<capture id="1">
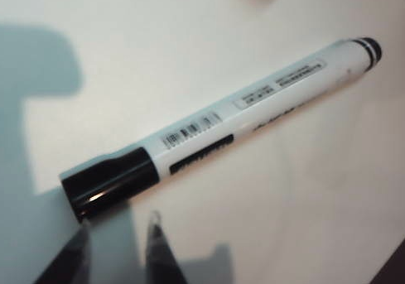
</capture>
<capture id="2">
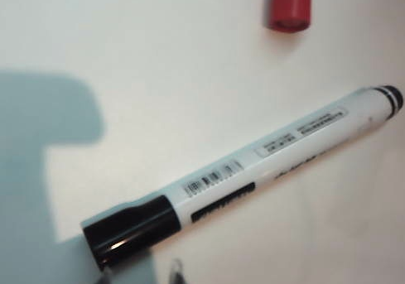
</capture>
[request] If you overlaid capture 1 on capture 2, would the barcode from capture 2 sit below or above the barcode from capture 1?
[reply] below
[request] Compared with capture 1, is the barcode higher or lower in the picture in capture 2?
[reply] lower
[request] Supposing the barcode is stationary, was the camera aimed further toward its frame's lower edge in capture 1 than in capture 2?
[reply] yes
